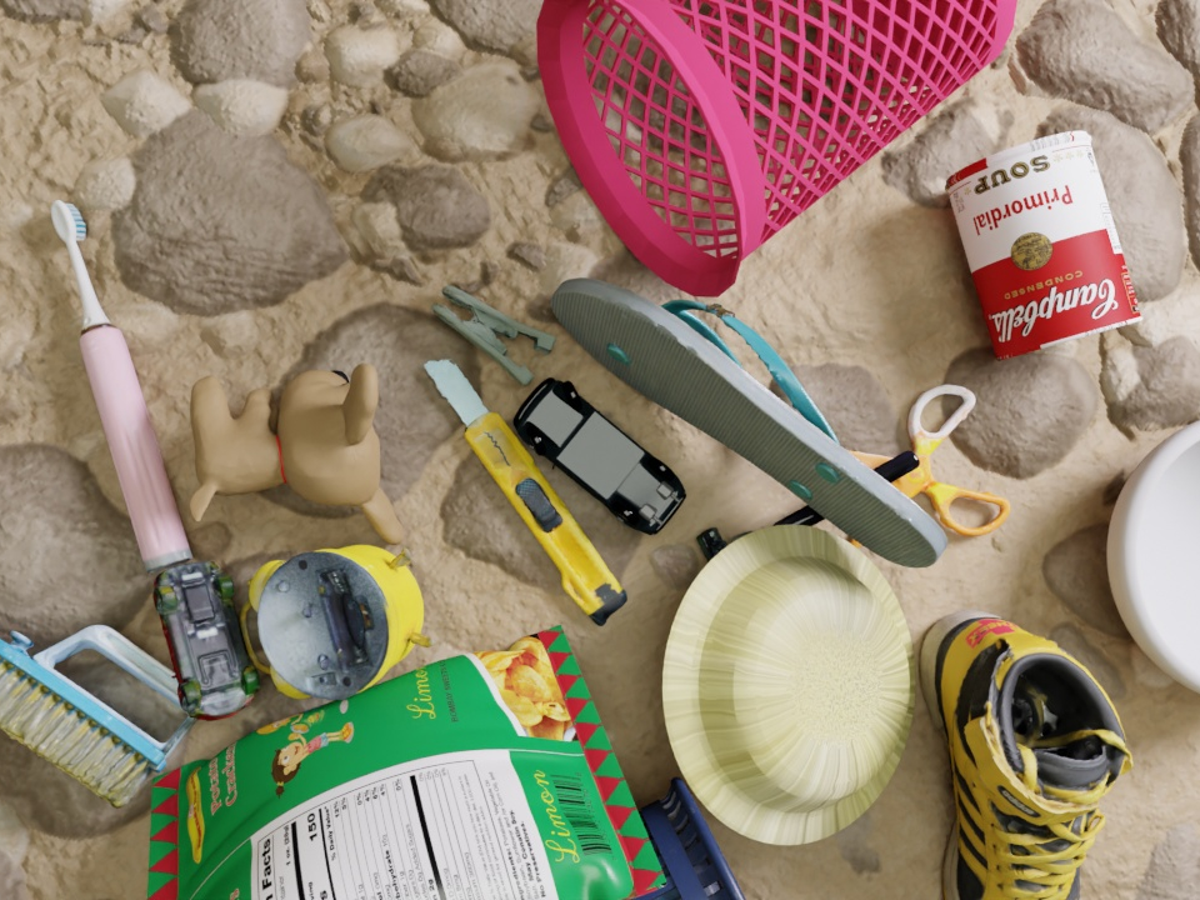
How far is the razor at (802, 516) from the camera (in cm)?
70.1
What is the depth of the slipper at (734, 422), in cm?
65.7
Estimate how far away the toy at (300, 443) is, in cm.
64.5
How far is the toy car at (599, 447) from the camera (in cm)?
68.8
